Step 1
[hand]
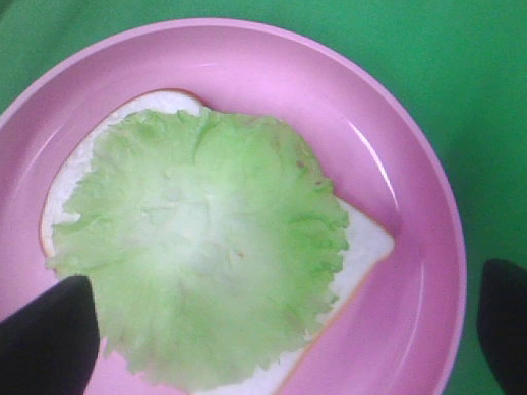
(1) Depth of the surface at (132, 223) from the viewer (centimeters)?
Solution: About 21.5cm.
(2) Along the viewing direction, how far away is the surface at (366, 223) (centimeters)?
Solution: About 22.3cm.
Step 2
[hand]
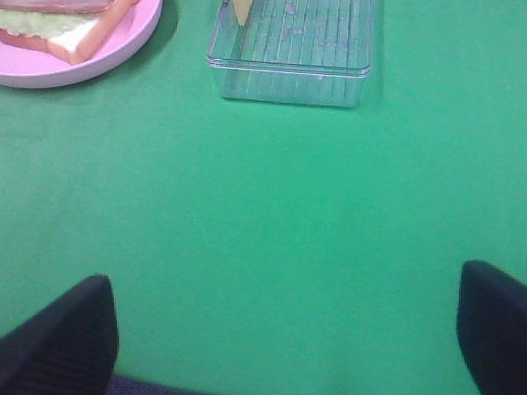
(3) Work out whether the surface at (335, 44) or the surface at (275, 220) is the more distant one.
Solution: The surface at (335, 44).
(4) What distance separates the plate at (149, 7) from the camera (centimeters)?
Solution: About 49.2cm.
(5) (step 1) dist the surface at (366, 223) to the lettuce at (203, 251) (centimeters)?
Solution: About 7.1cm.
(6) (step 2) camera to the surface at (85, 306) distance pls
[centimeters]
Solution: About 10.5cm.
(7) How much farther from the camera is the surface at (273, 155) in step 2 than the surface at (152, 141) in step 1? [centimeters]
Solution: 19.0cm.
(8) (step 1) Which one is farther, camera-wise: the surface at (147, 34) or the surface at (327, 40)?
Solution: The surface at (327, 40).
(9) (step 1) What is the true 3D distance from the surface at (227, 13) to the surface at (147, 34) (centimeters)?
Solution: About 5.1cm.
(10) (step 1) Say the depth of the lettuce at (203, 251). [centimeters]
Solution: About 21.5cm.
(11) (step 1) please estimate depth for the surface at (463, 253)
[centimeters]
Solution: About 21.0cm.
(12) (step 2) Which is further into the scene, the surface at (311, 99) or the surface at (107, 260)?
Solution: The surface at (311, 99).
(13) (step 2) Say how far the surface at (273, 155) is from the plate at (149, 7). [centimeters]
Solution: About 20.9cm.
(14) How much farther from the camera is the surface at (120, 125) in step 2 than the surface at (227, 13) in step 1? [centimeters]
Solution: 18.3cm.
